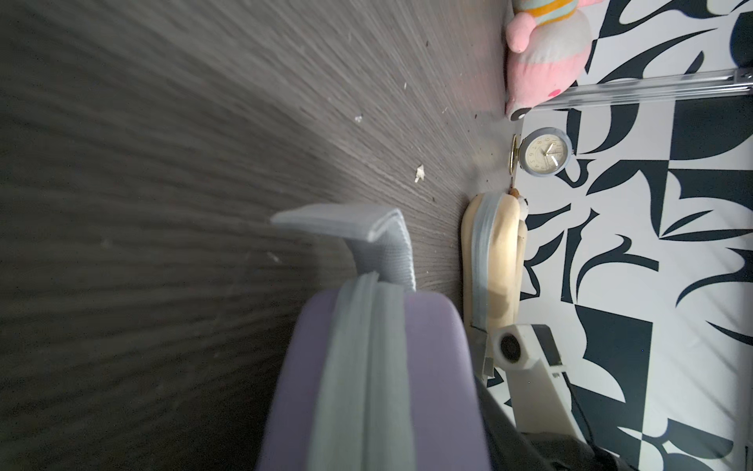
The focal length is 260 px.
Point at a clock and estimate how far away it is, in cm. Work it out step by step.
Pixel: (545, 152)
Opposite edges: (528, 135), (562, 169)
Apparent size = sqrt((562 - 528)**2 + (169 - 135)**2) = 48 px
Real size ~ 8.8 cm
Depth = focal length * real size / apparent size = 260 * 8.8 / 48 = 47.7 cm
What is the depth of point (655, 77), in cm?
57.3
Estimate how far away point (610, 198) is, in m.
0.621
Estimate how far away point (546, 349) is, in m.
0.204
